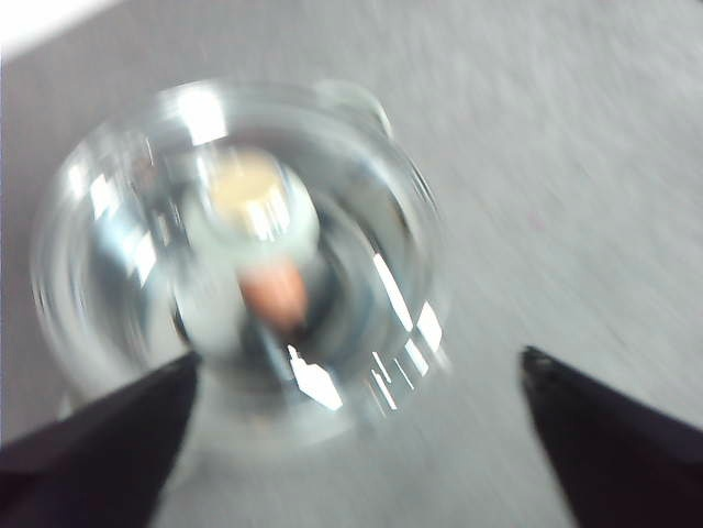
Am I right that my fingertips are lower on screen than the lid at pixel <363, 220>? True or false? True.
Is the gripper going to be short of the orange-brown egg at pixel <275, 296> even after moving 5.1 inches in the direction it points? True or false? true
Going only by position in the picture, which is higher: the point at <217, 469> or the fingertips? In the picture, the fingertips appear higher than the point at <217, 469>.
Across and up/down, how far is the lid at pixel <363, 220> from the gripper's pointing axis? The alignment correction needed for the lid at pixel <363, 220> in gripper coordinates is 0.1 inches to the right and 1.3 inches down.
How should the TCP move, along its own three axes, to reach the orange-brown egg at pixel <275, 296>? You'd move 2.4 inches to the left, 3.0 inches down and 8.5 inches forward.
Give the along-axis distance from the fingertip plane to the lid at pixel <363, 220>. Still 10.3 inches.
